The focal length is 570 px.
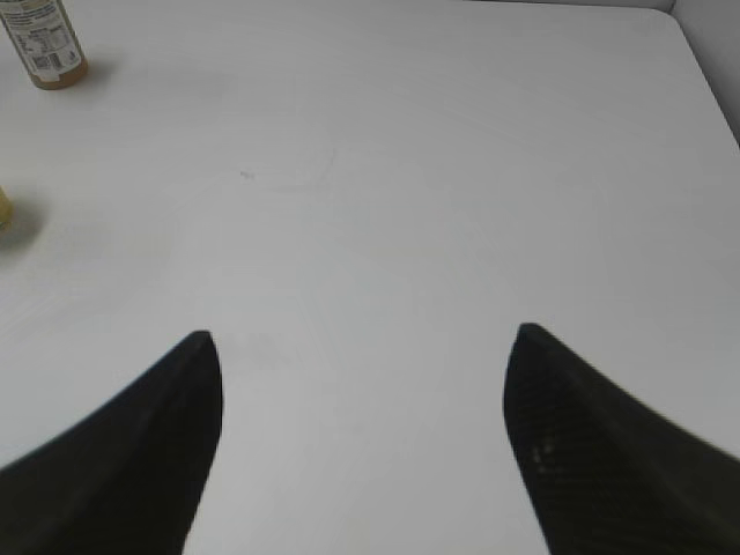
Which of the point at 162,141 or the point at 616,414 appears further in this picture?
the point at 162,141

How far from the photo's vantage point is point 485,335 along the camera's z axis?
36.6 cm

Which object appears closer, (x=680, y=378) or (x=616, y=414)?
(x=616, y=414)

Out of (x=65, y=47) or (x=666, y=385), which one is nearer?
(x=666, y=385)

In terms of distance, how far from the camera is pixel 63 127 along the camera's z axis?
1.603 ft

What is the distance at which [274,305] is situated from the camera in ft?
1.244

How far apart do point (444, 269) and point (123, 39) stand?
412 mm

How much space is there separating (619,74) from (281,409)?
17.21 inches

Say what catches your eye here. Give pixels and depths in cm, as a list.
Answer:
- cup (6, 208): 41.8 cm

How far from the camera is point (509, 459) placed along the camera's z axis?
1.044ft

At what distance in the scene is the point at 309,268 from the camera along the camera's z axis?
398 millimetres

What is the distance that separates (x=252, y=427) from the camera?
0.329 meters

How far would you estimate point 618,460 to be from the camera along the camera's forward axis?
77 millimetres

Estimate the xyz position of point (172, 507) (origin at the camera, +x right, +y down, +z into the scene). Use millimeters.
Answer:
(-32, 40, 92)

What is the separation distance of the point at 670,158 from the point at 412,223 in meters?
0.225

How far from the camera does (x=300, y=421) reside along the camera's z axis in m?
0.331

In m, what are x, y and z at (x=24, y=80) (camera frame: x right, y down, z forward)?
(-0.322, -0.163, 0.530)

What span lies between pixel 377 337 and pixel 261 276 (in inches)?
3.66
